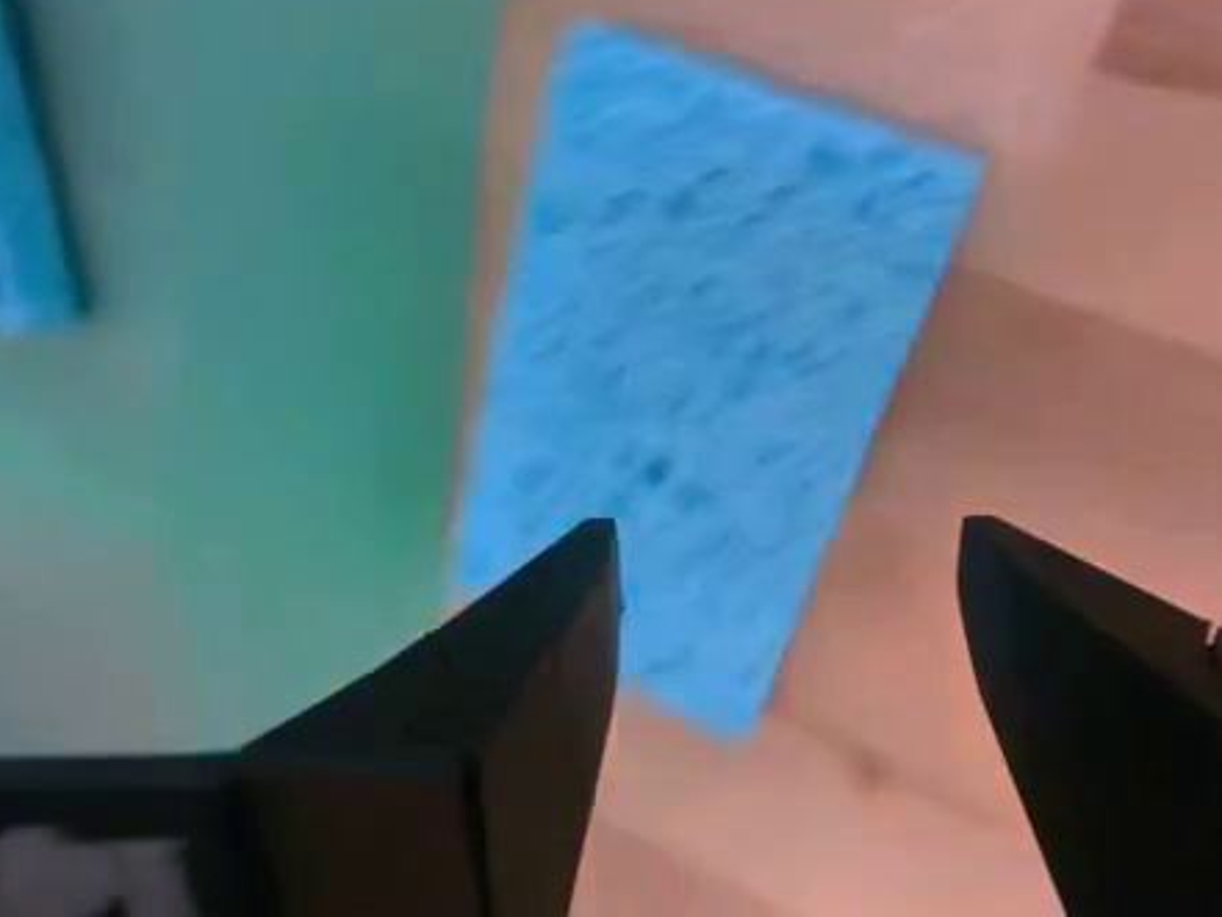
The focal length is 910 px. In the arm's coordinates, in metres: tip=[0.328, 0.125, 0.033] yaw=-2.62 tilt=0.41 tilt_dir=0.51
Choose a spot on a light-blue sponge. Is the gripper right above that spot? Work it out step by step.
Light-blue sponge: pixel (749, 220)
Spot straight below the gripper: (892, 446)
Offset right in the image ≈ -0.024 m
Offset up in the image ≈ 0.035 m
Image right, in the arm's axes = (cos(yaw), sin(yaw)) = (cos(-2.62), sin(-2.62)) = (-0.867, -0.498)
Image up, in the arm's axes = (-sin(yaw), cos(yaw)) = (0.498, -0.867)
Move = offset right × image right + offset up × image up = -0.024 × (-0.867, -0.498) + 0.035 × (0.498, -0.867) = (0.038, -0.018) m
Goal = tip + move = (0.328, 0.125) + (0.038, -0.018) = (0.366, 0.107) m
Distance to move = √(0.038² + (-0.018)²) = 0.042 m
Lined up (within 0.02 m)? 0.042 ≥ 0.02, so no
